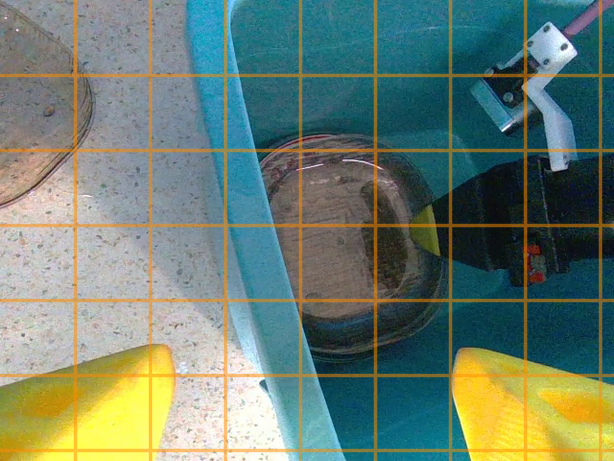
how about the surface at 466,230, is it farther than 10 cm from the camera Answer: Yes.
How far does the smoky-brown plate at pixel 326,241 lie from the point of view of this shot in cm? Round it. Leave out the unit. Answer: 28
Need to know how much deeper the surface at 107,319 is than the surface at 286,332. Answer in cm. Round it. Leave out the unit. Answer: 14
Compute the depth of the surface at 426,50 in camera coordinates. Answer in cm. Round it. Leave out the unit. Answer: 23
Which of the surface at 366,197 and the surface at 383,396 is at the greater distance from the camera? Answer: surface at 366,197
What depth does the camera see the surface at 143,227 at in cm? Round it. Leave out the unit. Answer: 28
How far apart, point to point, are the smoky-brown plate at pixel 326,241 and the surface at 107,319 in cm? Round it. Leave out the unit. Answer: 16
